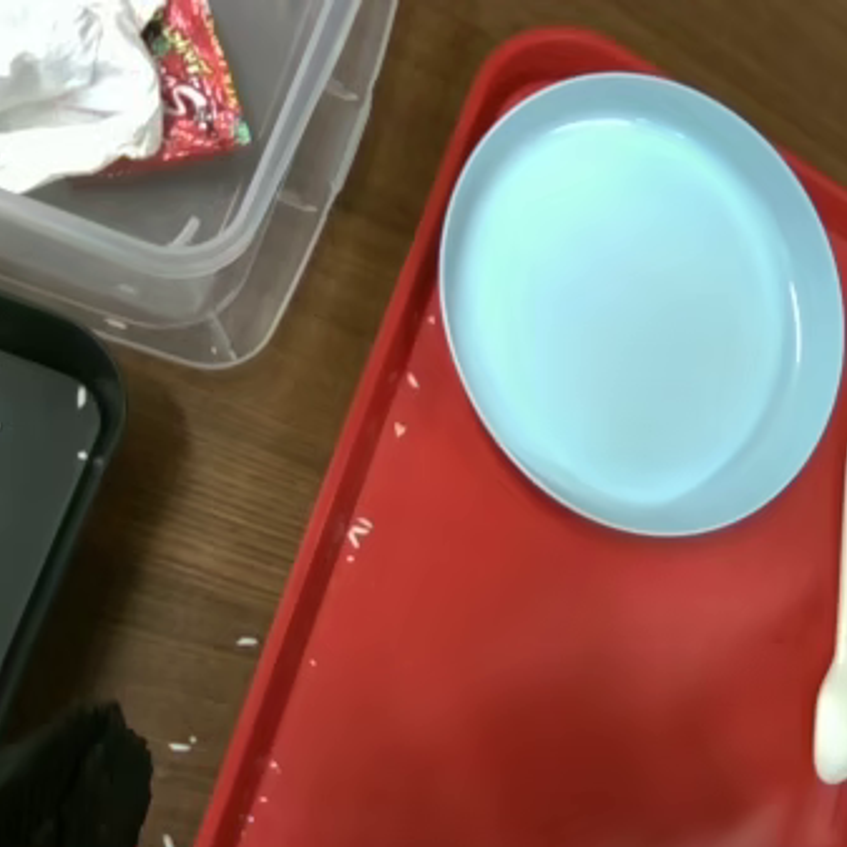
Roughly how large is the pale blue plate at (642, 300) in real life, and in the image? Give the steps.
Actual size ≈ 18.6 cm
Opposite edges: (642, 76), (642, 534)
Apparent size = 534 - 76 = 458 px
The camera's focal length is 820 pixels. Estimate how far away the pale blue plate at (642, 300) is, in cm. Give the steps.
Distance from the camera = focal length * actual size / apparent size = 820 * 18.6 / 458 = 33.3 cm
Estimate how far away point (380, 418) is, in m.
0.294
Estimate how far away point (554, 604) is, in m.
0.316
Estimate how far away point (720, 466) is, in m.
0.348
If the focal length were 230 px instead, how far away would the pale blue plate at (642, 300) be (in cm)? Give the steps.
Distance from the camera = focal length * actual size / apparent size = 230 * 18.6 / 458 = 9.3 cm
